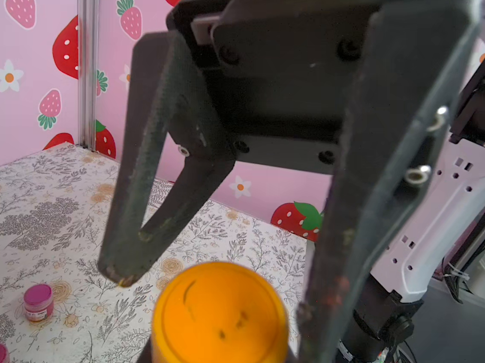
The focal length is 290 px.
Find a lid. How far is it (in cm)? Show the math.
Position in the image: (217, 305)
Endpoints: (153, 331), (287, 331)
Size in the image = 287 − 153 = 134 px
Real size ≈ 3.1 cm
Distance = focal length × real size ÷ size in the image = 290 × 3.1 ÷ 134 = 6.7 cm
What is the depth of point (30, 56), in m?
0.623
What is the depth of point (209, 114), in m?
0.121
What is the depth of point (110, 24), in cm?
70.2
